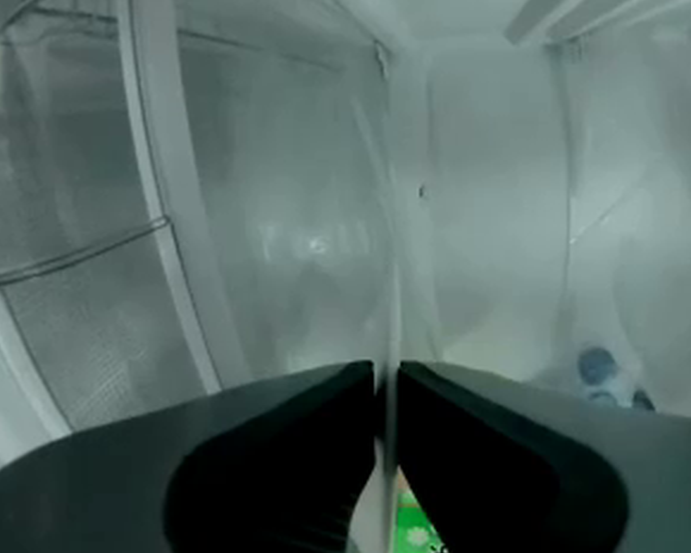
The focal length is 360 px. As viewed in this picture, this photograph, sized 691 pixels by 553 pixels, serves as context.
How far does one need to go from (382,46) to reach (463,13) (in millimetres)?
88

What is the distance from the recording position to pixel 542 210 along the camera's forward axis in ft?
1.023

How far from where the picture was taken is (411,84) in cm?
28.3

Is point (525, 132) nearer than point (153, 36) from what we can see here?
No

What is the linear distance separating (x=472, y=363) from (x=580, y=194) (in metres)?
0.226

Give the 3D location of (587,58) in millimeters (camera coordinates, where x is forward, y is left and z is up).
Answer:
(231, -211, 182)

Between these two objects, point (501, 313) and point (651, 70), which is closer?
point (651, 70)

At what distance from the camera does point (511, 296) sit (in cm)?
36.2

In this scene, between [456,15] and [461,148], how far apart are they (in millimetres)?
142

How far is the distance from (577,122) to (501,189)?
9.6 centimetres

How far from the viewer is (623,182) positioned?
0.897 feet

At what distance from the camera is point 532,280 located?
34.7cm

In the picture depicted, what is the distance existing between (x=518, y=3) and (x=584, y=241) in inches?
9.73

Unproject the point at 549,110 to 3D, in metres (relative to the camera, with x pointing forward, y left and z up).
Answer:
(0.265, -0.183, 0.143)

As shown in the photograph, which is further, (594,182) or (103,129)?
(594,182)

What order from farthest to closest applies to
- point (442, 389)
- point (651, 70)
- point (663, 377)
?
1. point (663, 377)
2. point (651, 70)
3. point (442, 389)

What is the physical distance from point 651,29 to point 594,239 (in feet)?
0.688

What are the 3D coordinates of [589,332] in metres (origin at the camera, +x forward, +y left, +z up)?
(0.354, -0.267, -0.074)

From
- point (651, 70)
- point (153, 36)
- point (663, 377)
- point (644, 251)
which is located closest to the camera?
point (153, 36)

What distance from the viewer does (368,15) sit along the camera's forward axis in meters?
0.162

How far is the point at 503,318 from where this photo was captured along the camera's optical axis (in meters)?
0.376

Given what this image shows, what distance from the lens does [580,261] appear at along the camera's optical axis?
1.058 feet

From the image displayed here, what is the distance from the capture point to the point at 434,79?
0.916ft
